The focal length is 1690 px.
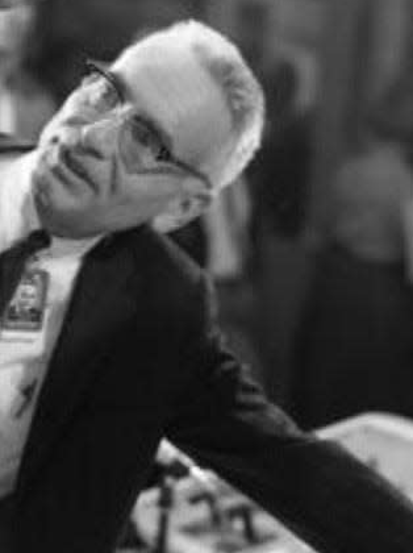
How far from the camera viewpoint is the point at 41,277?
1.54 m

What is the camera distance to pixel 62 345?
1567 millimetres

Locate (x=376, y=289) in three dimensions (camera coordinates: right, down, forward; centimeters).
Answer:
(22, 2, 214)

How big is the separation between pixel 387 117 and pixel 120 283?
95 centimetres

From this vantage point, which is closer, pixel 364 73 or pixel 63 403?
pixel 63 403

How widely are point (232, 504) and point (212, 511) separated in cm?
3

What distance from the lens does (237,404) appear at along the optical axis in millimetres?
1653

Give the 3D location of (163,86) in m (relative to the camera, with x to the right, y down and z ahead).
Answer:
(-0.04, -0.17, 1.50)

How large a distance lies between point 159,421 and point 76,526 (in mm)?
125

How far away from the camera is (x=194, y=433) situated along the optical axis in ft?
5.45

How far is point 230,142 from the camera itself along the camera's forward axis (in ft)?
5.04

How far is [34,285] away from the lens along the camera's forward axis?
154cm

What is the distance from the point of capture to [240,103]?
1.54m

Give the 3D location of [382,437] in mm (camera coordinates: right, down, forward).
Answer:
(245, 225, 2360)

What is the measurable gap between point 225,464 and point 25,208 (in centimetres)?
35

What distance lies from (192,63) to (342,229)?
64 cm

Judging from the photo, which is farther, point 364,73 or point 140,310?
point 364,73

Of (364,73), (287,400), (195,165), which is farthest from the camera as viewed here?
(364,73)

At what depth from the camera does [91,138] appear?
1.49m

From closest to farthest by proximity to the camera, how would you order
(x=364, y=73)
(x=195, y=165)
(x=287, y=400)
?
(x=195, y=165) → (x=287, y=400) → (x=364, y=73)

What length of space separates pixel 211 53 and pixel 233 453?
1.32 feet

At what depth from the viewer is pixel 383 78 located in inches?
138

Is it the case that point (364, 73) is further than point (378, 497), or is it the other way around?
point (364, 73)
